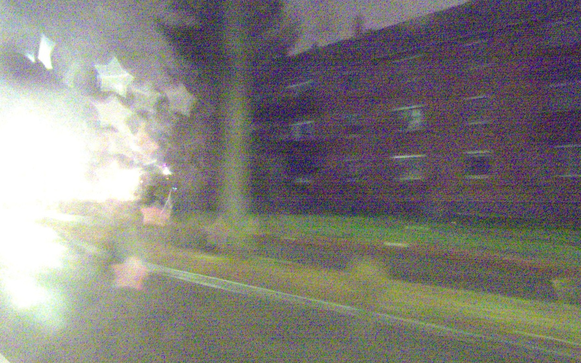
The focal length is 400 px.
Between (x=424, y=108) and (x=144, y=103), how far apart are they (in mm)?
14812

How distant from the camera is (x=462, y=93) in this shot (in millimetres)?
20995

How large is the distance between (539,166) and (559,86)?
3612mm

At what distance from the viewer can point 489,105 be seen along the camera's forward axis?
2009 centimetres

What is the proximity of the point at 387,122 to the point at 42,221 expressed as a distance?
20109mm

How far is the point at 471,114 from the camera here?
2076 cm

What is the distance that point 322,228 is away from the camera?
435 inches

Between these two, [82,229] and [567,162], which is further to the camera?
[567,162]

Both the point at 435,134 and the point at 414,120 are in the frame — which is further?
the point at 414,120

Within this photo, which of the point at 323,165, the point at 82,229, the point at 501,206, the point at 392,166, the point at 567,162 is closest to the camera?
the point at 82,229

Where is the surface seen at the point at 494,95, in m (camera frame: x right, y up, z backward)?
(10.15, 4.15, -19.88)

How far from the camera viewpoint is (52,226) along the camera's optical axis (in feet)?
62.3

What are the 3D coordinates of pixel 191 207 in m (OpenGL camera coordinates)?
(-4.47, -1.15, -18.32)

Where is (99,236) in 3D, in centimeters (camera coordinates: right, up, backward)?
(-657, -186, -1401)

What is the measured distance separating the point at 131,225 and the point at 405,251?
44.6ft

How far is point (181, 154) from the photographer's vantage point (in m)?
22.6

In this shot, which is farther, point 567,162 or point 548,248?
point 567,162

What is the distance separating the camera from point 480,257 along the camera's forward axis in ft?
26.1

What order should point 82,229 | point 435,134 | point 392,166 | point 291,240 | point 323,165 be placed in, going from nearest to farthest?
point 291,240
point 82,229
point 435,134
point 392,166
point 323,165

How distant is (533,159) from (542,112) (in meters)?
2.15

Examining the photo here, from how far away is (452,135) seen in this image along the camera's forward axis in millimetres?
21222

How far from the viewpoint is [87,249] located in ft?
37.9

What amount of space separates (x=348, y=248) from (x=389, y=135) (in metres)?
15.2
